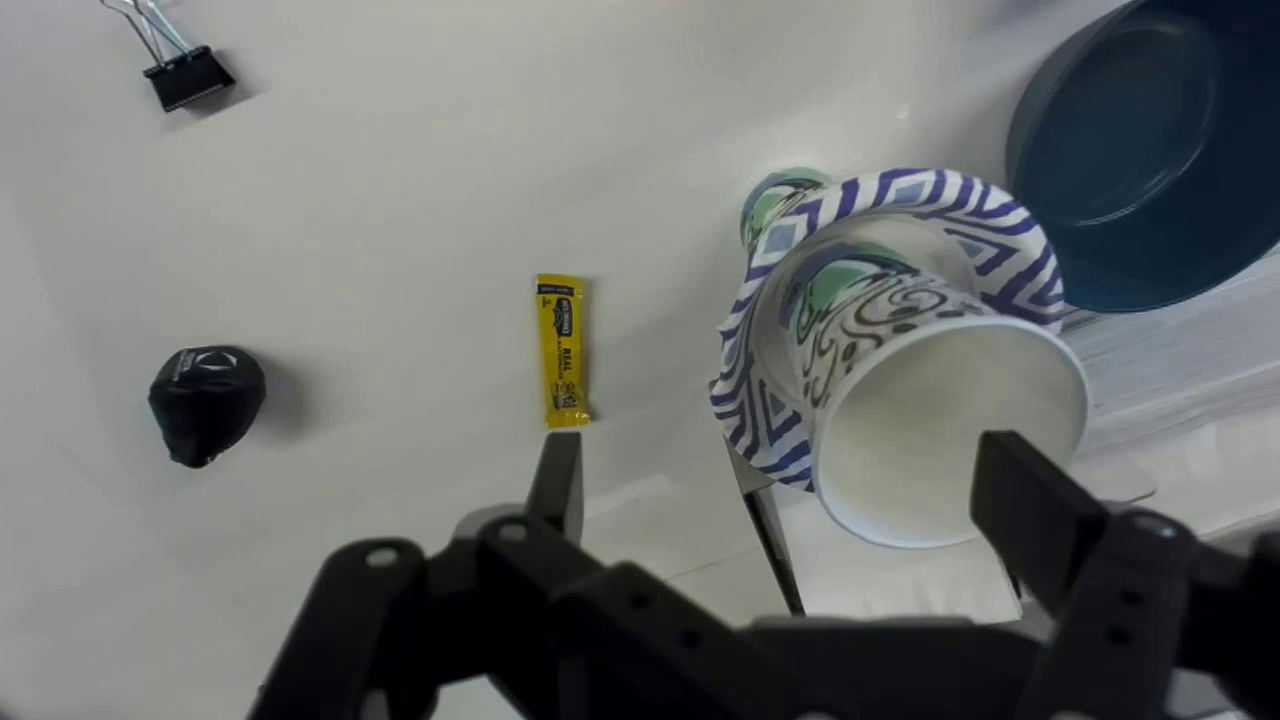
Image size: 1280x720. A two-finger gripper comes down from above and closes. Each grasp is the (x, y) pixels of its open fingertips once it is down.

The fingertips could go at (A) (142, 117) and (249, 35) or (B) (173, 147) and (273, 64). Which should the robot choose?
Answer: A

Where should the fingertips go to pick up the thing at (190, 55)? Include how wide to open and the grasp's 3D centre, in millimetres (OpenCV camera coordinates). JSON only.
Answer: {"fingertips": [[161, 30], [221, 115]], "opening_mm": 42, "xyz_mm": [-217, -140, 353]}

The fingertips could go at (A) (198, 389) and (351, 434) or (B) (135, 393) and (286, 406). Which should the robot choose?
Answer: B

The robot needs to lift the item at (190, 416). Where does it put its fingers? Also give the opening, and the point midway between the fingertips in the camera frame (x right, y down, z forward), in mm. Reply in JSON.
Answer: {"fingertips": [[141, 361], [272, 425]], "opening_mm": 75, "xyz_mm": [-250, 17, 422]}

